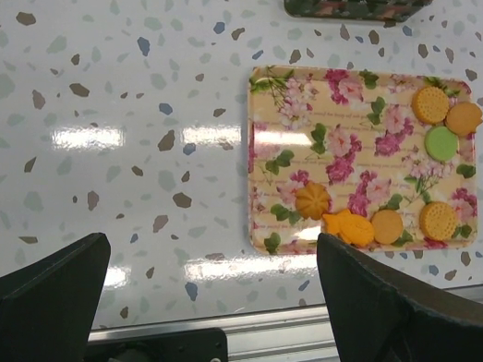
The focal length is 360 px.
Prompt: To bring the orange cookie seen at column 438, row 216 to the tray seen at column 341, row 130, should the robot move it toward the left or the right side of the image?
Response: left

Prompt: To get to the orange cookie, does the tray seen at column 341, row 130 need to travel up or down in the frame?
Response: down

